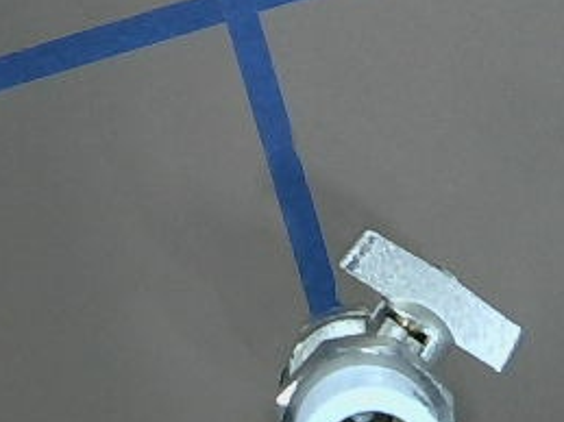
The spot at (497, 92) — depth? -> 300 millimeters from the camera.
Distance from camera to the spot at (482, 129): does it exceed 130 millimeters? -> yes
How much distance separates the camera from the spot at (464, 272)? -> That's 306 millimeters.
